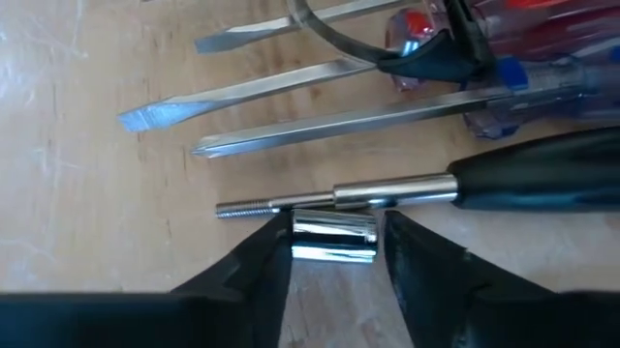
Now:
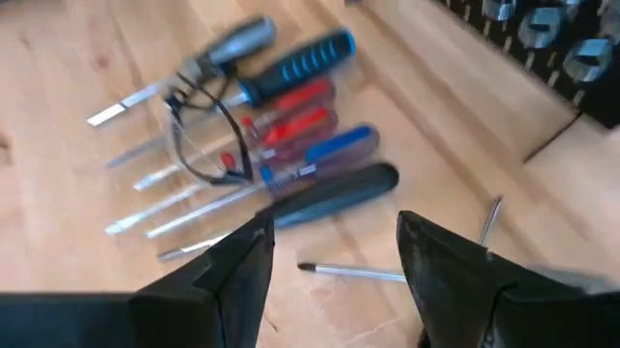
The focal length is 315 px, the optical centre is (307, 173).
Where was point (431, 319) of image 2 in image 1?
on the gripper
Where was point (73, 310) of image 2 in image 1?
on the gripper
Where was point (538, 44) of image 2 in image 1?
out of view
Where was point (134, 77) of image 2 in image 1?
out of view
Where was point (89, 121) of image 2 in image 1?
out of view
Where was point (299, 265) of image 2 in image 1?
hidden
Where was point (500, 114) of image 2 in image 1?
out of view
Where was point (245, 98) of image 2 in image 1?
out of view
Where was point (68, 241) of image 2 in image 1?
[50, 123]
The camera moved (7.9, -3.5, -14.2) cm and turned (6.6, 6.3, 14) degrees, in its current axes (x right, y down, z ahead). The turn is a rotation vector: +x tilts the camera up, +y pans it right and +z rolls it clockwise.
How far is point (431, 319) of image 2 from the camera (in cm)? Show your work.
Match in image 1: it moves with the camera, so can't triangulate
Depth ≈ 8.6 cm
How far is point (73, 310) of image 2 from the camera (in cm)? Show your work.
Match in image 1: it moves with the camera, so can't triangulate
Depth ≈ 3.5 cm
